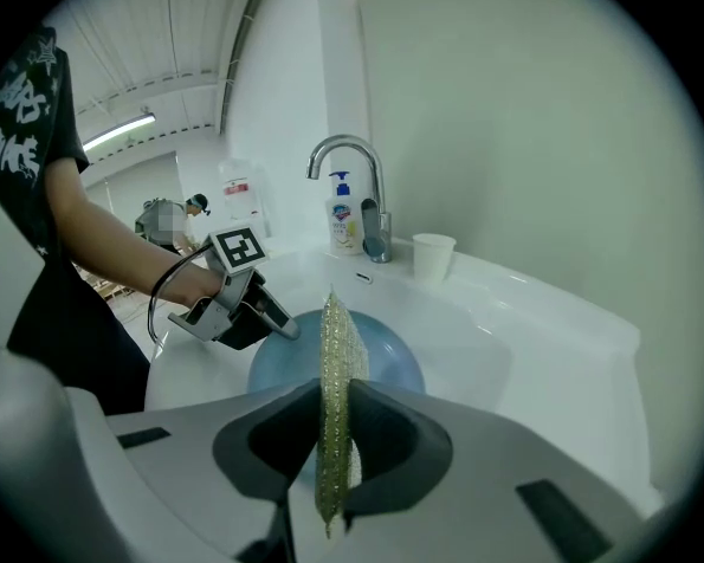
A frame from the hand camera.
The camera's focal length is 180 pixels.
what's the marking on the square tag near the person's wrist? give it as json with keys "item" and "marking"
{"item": "square tag", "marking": "black and white blocky code pattern"}

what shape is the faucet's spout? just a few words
a curved, upside-down u

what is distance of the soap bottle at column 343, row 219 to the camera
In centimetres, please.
~40.7 centimetres

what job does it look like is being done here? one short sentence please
it looks like someone is about to wash a blue dish in the sink using grippers.

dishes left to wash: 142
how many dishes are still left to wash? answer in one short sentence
there are 142 dishes left to wash.

